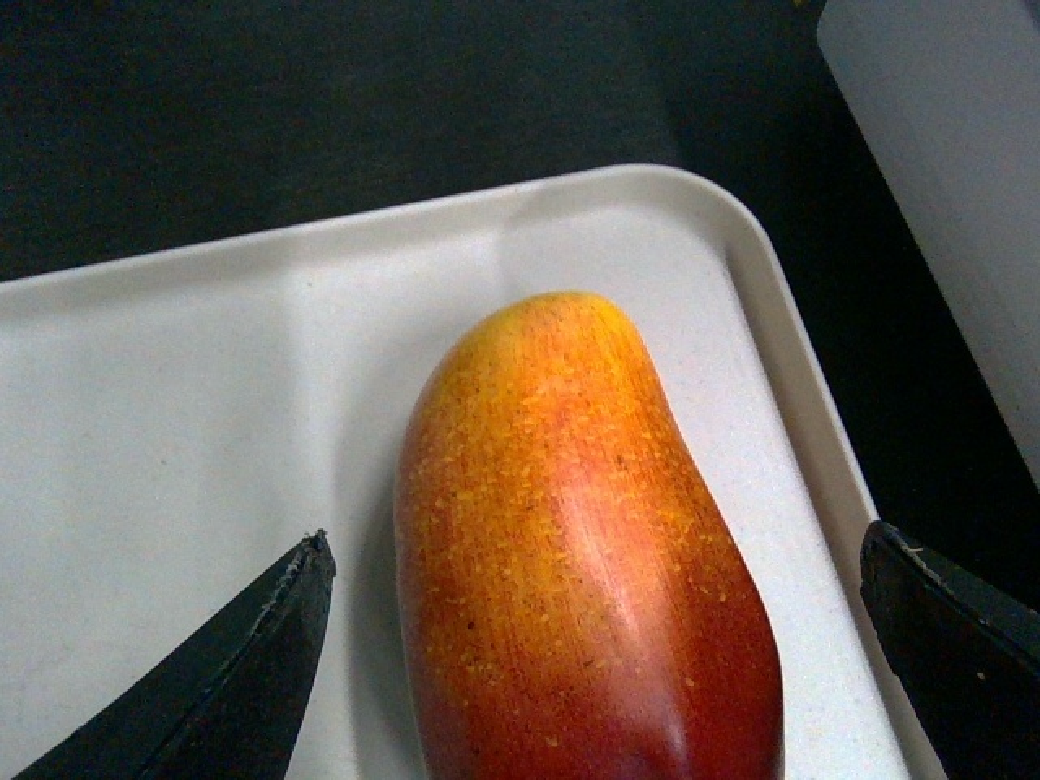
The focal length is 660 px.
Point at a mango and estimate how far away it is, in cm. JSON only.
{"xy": [585, 537], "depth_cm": 9.7}
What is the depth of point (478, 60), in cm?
21.1
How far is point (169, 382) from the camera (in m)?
0.170
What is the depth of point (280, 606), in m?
0.082
